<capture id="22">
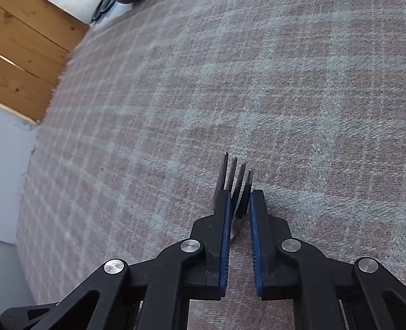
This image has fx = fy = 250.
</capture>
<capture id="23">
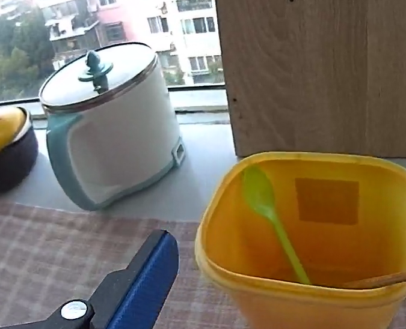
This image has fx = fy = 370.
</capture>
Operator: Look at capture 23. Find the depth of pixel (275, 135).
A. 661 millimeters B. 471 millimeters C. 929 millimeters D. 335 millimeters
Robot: B.
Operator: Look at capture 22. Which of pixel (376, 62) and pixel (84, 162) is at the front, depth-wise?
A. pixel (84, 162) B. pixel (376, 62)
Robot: B.
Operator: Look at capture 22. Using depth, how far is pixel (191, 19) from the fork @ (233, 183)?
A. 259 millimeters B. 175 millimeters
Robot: B.
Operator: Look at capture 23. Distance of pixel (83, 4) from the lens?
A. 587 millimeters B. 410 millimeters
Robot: A.
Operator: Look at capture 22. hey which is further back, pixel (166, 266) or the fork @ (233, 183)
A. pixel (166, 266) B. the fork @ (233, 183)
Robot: B.
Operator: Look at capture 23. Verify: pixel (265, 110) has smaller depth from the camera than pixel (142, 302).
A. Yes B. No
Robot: B.
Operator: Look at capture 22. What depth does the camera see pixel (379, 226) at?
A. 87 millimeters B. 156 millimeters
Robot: A.
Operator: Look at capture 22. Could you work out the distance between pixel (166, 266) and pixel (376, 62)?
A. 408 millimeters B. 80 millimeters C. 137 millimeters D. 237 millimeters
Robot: C.
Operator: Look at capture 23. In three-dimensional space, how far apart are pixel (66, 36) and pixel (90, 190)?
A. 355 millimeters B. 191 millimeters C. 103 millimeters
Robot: A.
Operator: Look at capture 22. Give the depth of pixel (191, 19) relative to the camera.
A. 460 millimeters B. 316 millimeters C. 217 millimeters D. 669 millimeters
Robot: C.
